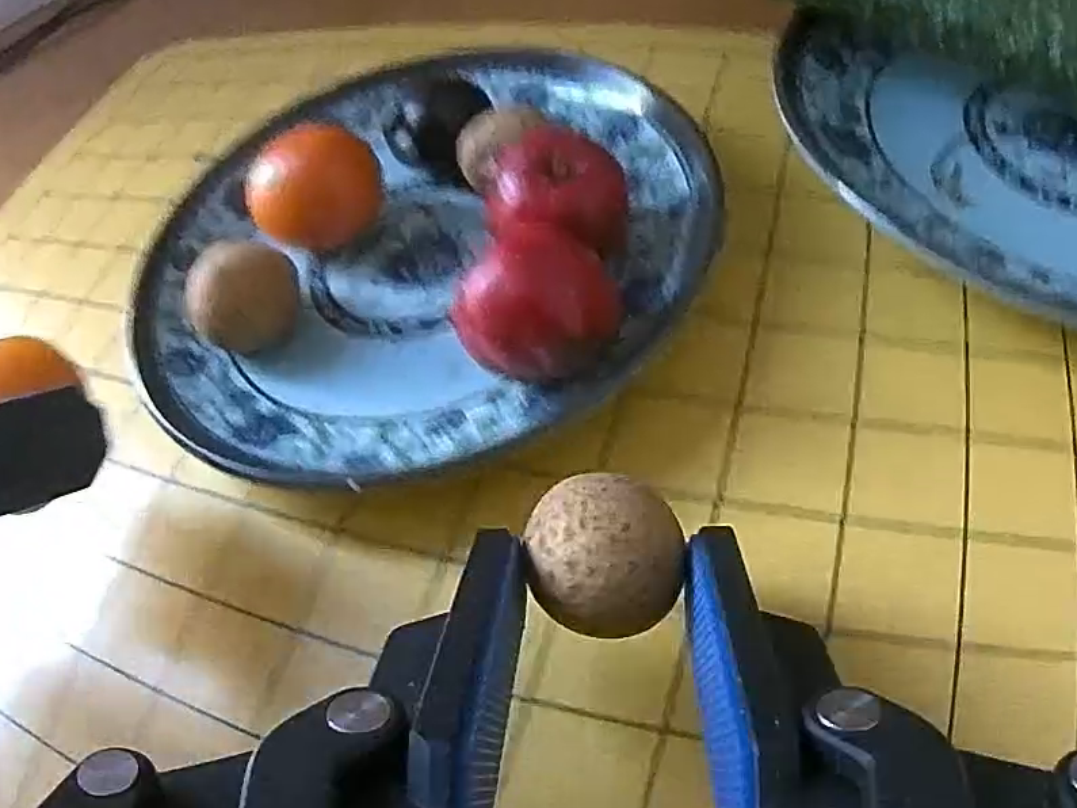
Someone meant to say 'the right one' of the tan round fruit at pixel (x=603, y=538) and the orange at pixel (x=317, y=176), as the camera sees them, but said 'the left one' by mistake. Which did they intend, the tan round fruit at pixel (x=603, y=538) or the orange at pixel (x=317, y=176)? the tan round fruit
Looking at a transparency of this image from the side where it reads correctly, is the orange at pixel (x=317, y=176) to the left or right? left
Suppose the gripper picks items starting from the bottom of the frame and working up. Which of the brown round fruit at pixel (x=497, y=128) or the tan round fruit at pixel (x=603, y=538) does it pick second? the brown round fruit
If this scene were split into depth-ordered layers for compositing, would the layer for the orange at pixel (x=317, y=176) sit above the layer for the tan round fruit at pixel (x=603, y=538)? no
Leaving out the nearer of the tan round fruit at pixel (x=603, y=538) and the brown round fruit at pixel (x=497, y=128) to the camera, is the brown round fruit at pixel (x=497, y=128) the one left? yes
